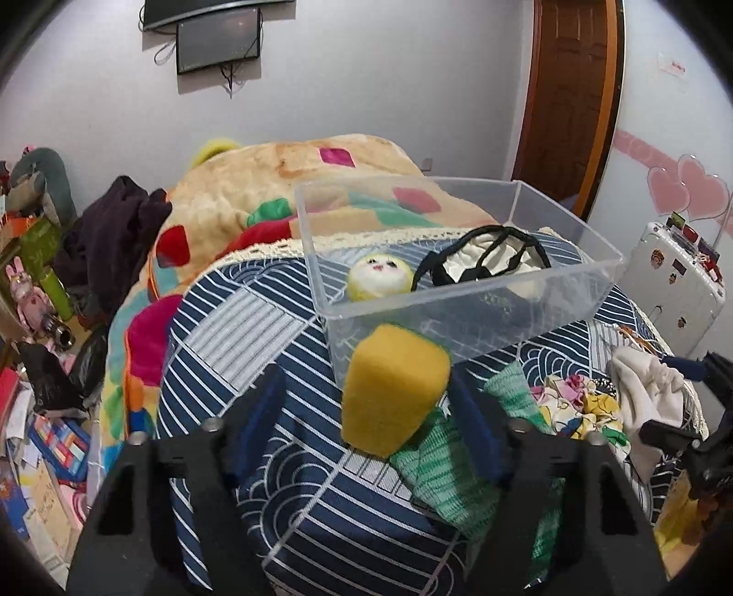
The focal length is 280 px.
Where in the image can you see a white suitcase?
[677, 284]

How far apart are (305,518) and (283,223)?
0.390 meters

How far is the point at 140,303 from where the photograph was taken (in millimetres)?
383

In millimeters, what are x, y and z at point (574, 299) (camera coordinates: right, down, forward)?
(160, 2, 175)

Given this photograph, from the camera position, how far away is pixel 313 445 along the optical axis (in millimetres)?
135

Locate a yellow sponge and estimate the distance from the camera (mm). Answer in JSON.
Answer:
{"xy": [393, 389], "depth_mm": 100}

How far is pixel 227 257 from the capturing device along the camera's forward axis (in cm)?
27.1

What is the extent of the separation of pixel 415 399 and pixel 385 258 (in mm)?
118

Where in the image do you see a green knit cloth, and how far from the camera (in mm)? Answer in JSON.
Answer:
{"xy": [457, 458], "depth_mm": 102}

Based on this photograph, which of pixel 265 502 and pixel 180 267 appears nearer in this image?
pixel 265 502

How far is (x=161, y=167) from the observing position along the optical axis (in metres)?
1.010

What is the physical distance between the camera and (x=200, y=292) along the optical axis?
0.732 feet

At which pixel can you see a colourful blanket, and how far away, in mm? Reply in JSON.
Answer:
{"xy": [275, 192], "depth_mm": 537}

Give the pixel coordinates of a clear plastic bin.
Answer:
(462, 303)

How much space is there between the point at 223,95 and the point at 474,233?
4.491 feet

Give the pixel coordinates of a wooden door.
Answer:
(573, 91)

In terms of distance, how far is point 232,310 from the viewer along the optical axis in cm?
20.3

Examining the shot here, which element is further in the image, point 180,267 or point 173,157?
point 173,157

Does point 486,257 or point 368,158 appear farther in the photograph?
point 368,158

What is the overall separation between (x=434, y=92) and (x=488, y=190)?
1.596 meters

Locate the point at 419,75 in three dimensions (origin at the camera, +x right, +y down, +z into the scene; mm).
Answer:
(307, -1291, 1255)

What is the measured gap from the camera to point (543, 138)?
1.535m

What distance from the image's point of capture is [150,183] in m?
1.028
